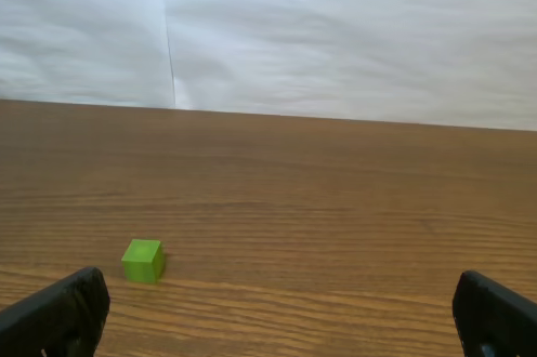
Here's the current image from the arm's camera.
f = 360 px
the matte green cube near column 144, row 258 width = 0.036 m.
